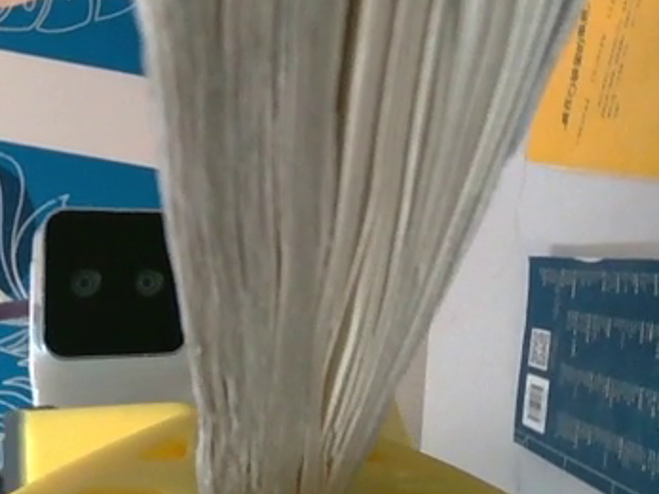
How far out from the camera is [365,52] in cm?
5.4

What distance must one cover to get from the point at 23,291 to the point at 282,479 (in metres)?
0.74

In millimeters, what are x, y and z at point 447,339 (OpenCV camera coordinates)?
(106, 83, 706)

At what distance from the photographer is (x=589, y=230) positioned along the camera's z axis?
19.47 inches

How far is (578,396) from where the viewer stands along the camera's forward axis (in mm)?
466

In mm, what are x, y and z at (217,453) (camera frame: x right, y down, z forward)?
(-10, 17, 64)

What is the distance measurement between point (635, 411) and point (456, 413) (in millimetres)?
257

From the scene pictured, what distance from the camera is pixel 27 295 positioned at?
29.09 inches

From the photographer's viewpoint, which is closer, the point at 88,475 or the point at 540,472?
the point at 88,475

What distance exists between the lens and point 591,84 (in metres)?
0.49

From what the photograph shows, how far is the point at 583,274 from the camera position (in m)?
0.47

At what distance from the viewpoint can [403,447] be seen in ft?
0.28

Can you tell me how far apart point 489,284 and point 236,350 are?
0.59 m

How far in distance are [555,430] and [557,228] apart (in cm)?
13.7

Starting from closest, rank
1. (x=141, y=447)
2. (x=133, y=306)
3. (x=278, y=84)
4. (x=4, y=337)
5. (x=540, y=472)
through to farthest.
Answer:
(x=278, y=84), (x=141, y=447), (x=133, y=306), (x=540, y=472), (x=4, y=337)

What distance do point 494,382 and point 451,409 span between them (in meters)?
0.09

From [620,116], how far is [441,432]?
34.1 centimetres

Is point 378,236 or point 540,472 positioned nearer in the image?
point 378,236

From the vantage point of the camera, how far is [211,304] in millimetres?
59

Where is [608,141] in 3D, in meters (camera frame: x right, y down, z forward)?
(0.164, -0.063, 0.455)

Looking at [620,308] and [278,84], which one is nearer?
[278,84]

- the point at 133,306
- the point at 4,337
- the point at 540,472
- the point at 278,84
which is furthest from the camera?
the point at 4,337

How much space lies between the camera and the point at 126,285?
208mm
